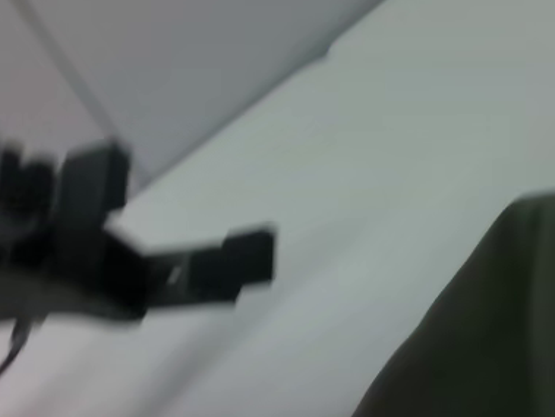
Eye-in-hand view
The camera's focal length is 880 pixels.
Looking from the camera, how much further away is point (x=249, y=340) than point (x=551, y=237), in meters? -> About 0.093 metres further away.
Looking from the camera, how much further away is point (x=188, y=50) than point (x=554, y=190), in meters? -> About 0.380 metres further away.
More than 0.5 metres between the camera and point (x=120, y=50)? Write 1 for yes and 0 for no. -> 1
How far is point (x=551, y=237) to point (x=554, y=190), in meters? -> I get 0.047 metres.
Is point (x=122, y=101) less than 0.3 metres away from where the picture was taken? Write 1 for yes and 0 for no. -> 0
Please estimate how far point (x=249, y=340) lies from point (x=122, y=101). Report lengths in meters. -> Straight line: 0.374 metres.
Point (x=120, y=50) to point (x=37, y=38), how far, in meters? -> It's about 0.073 metres.
depth from camera for point (x=37, y=38)
Report lengths in meters. -> 0.791 metres from the camera.
